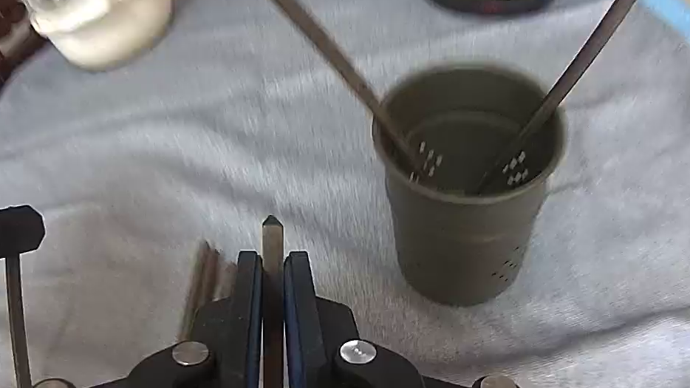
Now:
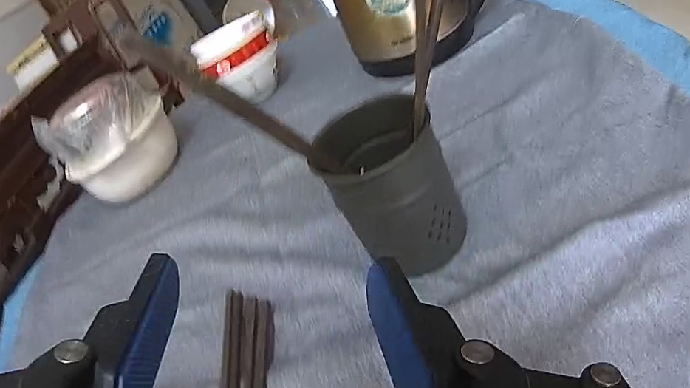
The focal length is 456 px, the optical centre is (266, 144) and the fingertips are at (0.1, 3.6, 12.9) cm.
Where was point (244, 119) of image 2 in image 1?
[292, 22]
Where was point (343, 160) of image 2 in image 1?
[408, 128]
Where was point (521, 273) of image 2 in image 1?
[578, 352]
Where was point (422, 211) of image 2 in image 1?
[502, 250]
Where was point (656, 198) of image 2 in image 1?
out of view
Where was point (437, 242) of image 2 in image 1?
[496, 281]
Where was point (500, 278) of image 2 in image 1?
[553, 351]
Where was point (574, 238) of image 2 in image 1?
[641, 327]
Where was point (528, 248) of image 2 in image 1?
[587, 317]
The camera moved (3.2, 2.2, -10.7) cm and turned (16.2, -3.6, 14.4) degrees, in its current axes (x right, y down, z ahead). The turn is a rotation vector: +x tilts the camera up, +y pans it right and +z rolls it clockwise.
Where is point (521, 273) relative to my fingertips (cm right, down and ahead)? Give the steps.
In image 1: (578, 352)
Lens distortion: too large to triangulate
Estimated depth: about 23.2 cm
Right of the camera: about 15.2 cm
Down from the camera: about 7.7 cm
Offset = (right, down, depth) - fingertips = (15.2, 7.7, 23.2) - (0.1, 3.6, 12.9) = (15.1, 4.1, 10.3) cm
Between the fingers? no
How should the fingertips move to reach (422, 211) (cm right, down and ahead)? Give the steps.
In image 1: (502, 250)
Lens distortion: too large to triangulate
Estimated depth: about 25.7 cm
Right of the camera: about 9.2 cm
Down from the camera: about 4.0 cm
Offset = (right, down, depth) - fingertips = (9.2, 4.0, 25.7) - (0.1, 3.6, 12.9) = (9.1, 0.4, 12.8) cm
Between the fingers? no
